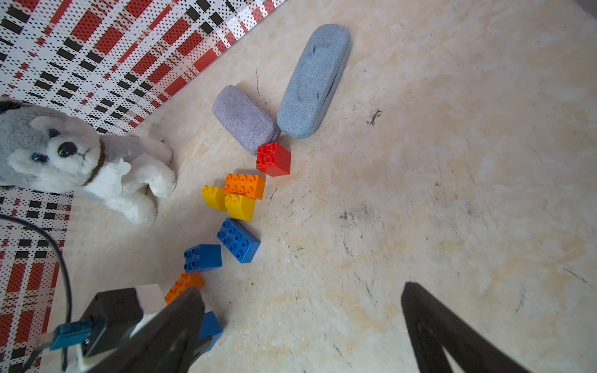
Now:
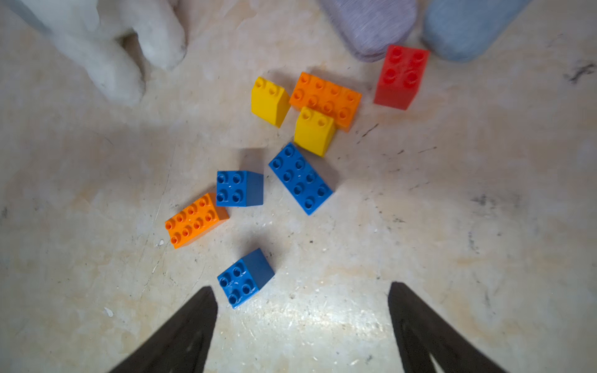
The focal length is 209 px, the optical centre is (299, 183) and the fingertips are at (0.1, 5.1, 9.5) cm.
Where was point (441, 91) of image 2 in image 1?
[305, 155]
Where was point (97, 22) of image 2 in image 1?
[121, 188]
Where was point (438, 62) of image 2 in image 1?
[300, 140]
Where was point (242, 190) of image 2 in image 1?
[197, 259]
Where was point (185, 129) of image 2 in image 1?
[177, 229]
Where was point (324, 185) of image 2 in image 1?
[246, 239]
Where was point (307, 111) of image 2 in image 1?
[228, 196]
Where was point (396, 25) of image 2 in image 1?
[261, 135]
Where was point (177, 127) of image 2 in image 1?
[173, 230]
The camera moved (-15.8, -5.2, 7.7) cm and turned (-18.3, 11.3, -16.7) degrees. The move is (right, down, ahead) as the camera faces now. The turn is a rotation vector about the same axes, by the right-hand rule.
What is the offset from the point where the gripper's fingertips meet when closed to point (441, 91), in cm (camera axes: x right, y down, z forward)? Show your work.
Match in image 1: (305, 155)
Lens distortion: small
Corrected for the turn = (305, 155) rotated by (18.3, -11.3, 16.7) degrees = (281, 78)
Disparity in x = 281 - 441 = -160 px
Pixels from centre = 281 - 299 = -18 px
Depth = (focal length * move right - pixels from centre * move ahead) / disparity = (209 * (-15.8) - (-18) * 7.7) / (-160) = (-3302.2 - (-138.6)) / (-160) = -3163.6 / (-160) = 19.8 cm
Right of the camera ≈ 13.4 cm
Down from the camera ≈ -8.1 cm
Offset = (right, down, depth) - fingertips = (13.4, -8.1, 19.8) - (0.1, 5.1, 9.5) = (13.3, -13.2, 10.3) cm
Between the fingers? no
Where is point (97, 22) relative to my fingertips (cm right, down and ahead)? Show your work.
Match in image 1: (121, 188)
Lens distortion: small
Corrected for the turn = (121, 188) rotated by (18.3, -11.3, 16.7) degrees = (29, 34)
Disparity in x = 29 - 97 = -68 px
Pixels from centre = 29 - 299 = -270 px
Depth = (focal length * move right - pixels from centre * move ahead) / disparity = (209 * (-15.8) - (-270) * 7.7) / (-68) = (-3302.2 - (-2079)) / (-68) = -1223.2 / (-68) = 18.0 cm
Right of the camera ≈ -17.5 cm
Down from the camera ≈ -13.0 cm
Offset = (right, down, depth) - fingertips = (-17.5, -13.0, 18.0) - (0.1, 5.1, 9.5) = (-17.6, -18.1, 8.5) cm
Between the fingers? no
